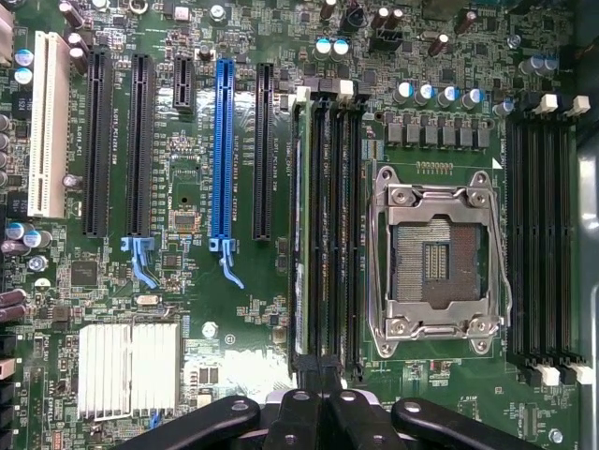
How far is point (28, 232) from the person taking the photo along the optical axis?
0.562ft

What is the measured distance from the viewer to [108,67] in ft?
0.60

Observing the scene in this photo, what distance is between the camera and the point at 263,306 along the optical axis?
0.19 m

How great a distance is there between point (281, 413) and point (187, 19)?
0.19 meters

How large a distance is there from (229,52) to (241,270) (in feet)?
0.38

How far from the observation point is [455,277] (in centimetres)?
20.3

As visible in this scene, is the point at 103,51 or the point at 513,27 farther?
the point at 513,27

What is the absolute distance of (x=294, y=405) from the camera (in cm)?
9.4

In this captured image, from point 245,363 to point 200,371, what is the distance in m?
0.02

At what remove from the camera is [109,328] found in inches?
6.94

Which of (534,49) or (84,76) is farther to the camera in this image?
(534,49)

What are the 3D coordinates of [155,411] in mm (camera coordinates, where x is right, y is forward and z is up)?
(-71, 181, -90)

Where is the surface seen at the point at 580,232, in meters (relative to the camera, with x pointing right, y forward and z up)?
(0.167, 0.216, -0.002)

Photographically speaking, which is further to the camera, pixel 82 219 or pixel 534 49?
pixel 534 49

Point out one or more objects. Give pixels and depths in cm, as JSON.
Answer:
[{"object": "ram stick", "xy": [300, 225], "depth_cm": 18.7}, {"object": "open processor socket", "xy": [438, 258], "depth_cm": 20.3}]

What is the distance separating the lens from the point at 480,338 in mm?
205

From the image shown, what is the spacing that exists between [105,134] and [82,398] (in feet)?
0.42

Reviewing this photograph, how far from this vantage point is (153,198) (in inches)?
7.33
